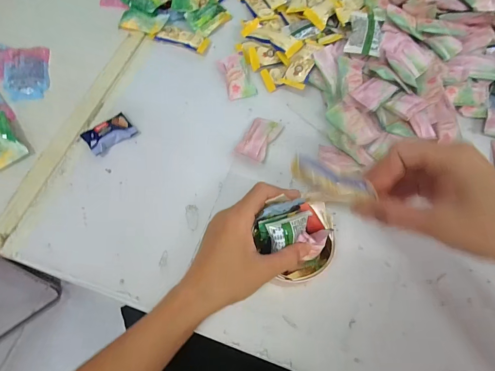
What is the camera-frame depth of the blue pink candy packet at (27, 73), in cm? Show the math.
Edges: (24, 48), (24, 99)
Real size across the line of sight ≈ 6.7 cm
Apparent size = 99 - 48 = 51 px
Focal length ≈ 300 px
Distance = focal length × real size / apparent size = 300 × 6.7 / 51 = 39.4 cm
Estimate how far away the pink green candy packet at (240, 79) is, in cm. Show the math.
Edges: (230, 55), (244, 98)
Real size across the line of sight ≈ 6.1 cm
Apparent size = √((244 - 230)² + (98 - 55)²) = 45 px
Distance = focal length × real size / apparent size = 300 × 6.1 / 45 = 40.7 cm
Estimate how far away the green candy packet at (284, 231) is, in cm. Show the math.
Edges: (259, 228), (311, 214)
Real size across the line of sight ≈ 4.9 cm
Apparent size = √((311 - 259)² + (228 - 214)²) = 54 px
Distance = focal length × real size / apparent size = 300 × 4.9 / 54 = 27.2 cm
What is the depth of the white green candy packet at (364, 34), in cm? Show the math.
Edges: (362, 12), (362, 55)
Real size across the line of sight ≈ 5.6 cm
Apparent size = 55 - 12 = 43 px
Distance = focal length × real size / apparent size = 300 × 5.6 / 43 = 39.1 cm
